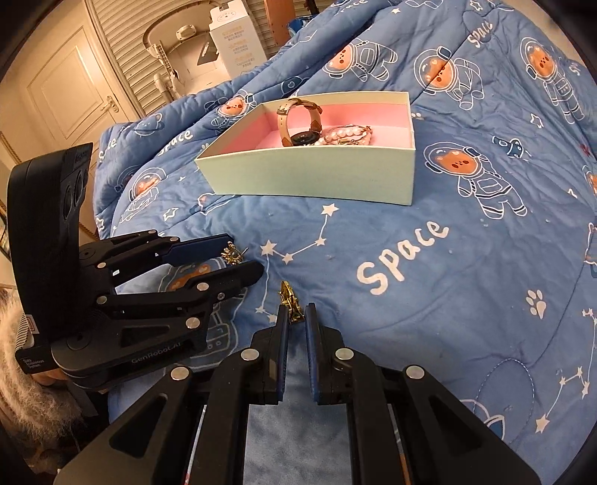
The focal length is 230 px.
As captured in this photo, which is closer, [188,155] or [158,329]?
[158,329]

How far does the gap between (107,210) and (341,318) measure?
452mm

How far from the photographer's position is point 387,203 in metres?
0.161

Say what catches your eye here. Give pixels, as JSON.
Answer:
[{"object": "gold ring", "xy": [290, 300]}, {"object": "white carton", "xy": [233, 37]}]

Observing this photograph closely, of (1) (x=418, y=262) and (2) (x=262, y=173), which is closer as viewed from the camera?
(1) (x=418, y=262)

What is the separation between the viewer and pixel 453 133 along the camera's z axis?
20.0 centimetres

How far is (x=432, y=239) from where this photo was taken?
0.132m

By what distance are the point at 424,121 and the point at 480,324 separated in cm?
25.5

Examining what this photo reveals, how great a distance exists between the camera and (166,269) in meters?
0.179

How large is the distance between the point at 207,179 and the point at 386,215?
0.175 metres

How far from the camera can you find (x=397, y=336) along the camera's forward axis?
0.346 ft

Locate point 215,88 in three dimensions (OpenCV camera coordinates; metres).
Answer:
(-0.151, -0.296, 0.320)

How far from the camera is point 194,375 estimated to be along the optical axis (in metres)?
0.066

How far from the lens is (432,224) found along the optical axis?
0.455 feet

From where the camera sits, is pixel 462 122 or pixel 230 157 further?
pixel 462 122

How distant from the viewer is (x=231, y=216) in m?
0.199

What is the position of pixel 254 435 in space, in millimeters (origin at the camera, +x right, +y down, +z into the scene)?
(-22, 95, 88)

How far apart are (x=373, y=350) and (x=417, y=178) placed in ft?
0.472
